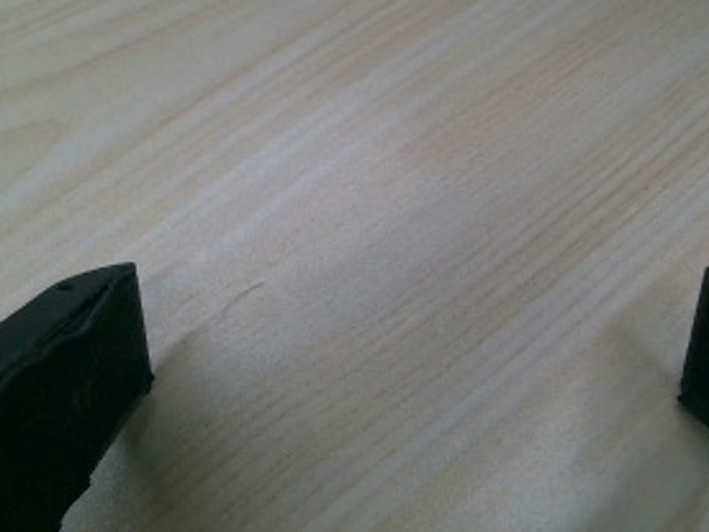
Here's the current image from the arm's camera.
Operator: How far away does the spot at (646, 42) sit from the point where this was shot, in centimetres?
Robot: 13.0cm.
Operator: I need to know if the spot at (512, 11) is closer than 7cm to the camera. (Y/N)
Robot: N.
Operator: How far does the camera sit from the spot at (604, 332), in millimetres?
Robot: 101mm.
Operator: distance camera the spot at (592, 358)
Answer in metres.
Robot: 0.099m.
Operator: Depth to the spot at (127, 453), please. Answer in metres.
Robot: 0.094m.
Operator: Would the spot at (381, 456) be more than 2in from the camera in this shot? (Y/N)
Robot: Y.
